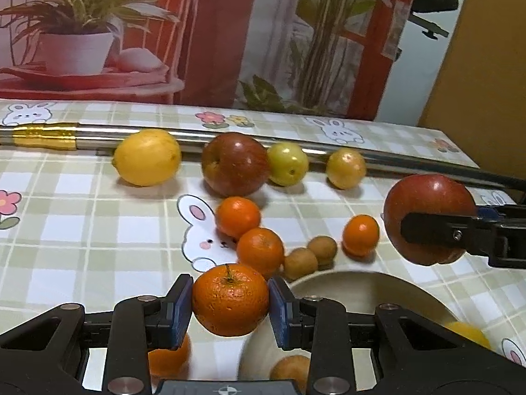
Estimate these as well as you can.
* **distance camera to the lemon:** 30.3 cm
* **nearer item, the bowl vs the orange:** the orange
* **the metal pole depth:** 37.4 cm
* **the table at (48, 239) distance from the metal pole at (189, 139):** 18.5 cm
